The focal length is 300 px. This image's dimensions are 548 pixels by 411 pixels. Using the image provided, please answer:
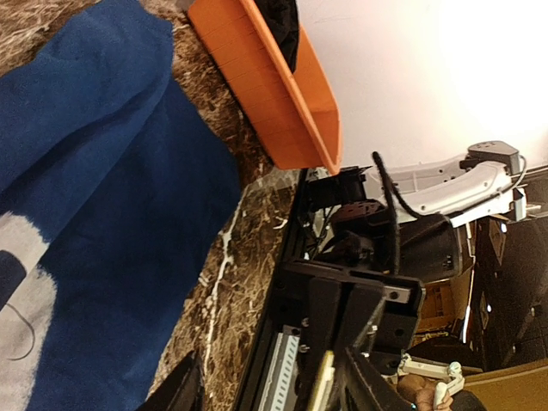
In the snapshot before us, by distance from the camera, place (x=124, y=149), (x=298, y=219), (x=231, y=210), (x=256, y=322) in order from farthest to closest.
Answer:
(x=298, y=219) → (x=256, y=322) → (x=231, y=210) → (x=124, y=149)

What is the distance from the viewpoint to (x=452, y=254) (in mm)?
216

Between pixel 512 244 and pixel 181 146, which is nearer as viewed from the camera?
pixel 181 146

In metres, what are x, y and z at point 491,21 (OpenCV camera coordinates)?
(0.500, -0.418, 0.455)

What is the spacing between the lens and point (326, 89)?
2.032 feet

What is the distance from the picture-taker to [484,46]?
19.59 inches

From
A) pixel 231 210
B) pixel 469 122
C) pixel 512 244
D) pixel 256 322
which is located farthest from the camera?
pixel 512 244

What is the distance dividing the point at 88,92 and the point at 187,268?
0.18m

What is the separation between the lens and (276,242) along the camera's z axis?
469mm

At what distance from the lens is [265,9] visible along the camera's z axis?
1.421 ft

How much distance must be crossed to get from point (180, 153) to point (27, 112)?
0.530ft

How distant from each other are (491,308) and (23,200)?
574.4cm

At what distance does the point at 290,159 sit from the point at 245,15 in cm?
23.8

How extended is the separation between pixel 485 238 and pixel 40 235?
6.30 metres

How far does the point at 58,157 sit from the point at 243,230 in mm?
262

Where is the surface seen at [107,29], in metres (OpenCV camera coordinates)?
(-0.148, -0.158, 0.203)

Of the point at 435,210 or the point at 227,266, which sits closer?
the point at 435,210

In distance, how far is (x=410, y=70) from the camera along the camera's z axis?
596 millimetres

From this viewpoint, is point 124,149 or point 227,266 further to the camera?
point 227,266

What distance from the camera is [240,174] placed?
16.24 inches

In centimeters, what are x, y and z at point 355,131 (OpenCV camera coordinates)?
(21.3, -19.1, 73.5)

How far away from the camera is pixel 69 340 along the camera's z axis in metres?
0.15

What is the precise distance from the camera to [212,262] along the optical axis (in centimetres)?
32.0
